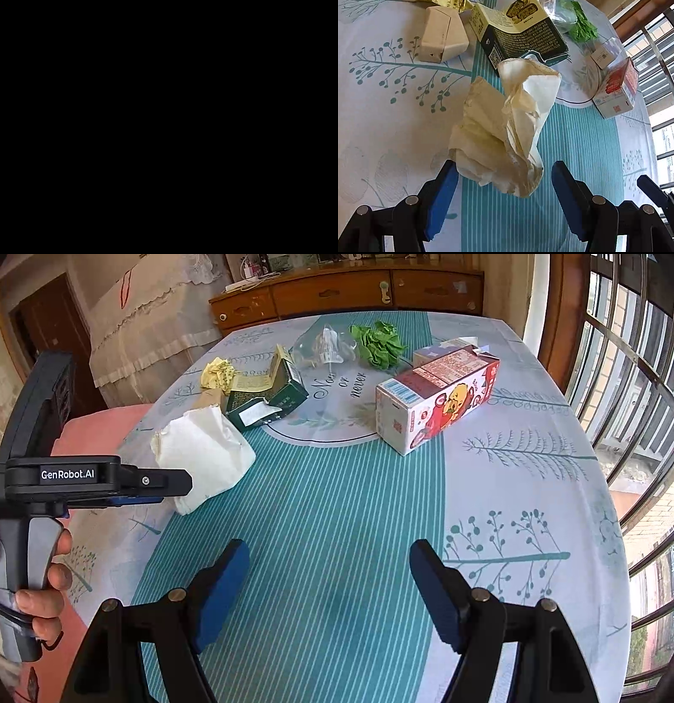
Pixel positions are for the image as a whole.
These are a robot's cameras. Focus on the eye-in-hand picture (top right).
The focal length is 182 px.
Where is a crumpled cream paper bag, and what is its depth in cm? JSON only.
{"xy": [505, 129], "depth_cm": 9.8}
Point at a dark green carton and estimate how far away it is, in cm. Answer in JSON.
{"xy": [521, 32], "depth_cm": 19.1}
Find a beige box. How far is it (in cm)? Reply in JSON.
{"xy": [442, 33], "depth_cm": 14.6}
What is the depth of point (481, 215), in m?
0.129
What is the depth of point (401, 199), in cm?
10.8
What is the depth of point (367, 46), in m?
0.132
